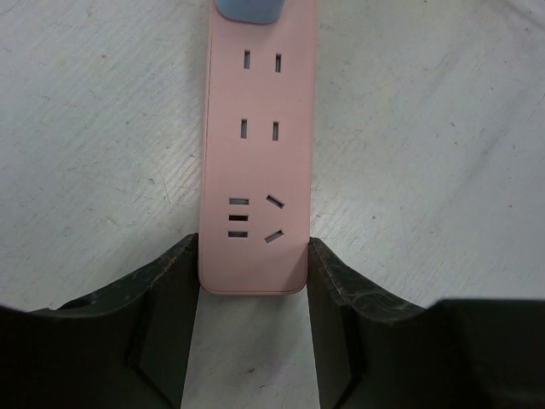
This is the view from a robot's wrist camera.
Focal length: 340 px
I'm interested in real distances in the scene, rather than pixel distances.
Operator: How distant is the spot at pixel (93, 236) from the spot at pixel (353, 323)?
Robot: Estimated: 12.3 centimeters.
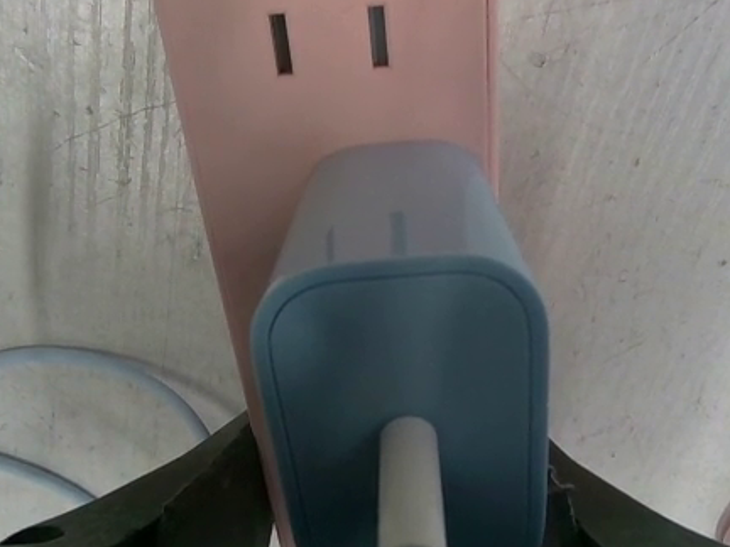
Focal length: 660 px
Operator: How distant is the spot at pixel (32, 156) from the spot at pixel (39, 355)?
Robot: Estimated: 4.3 centimeters.
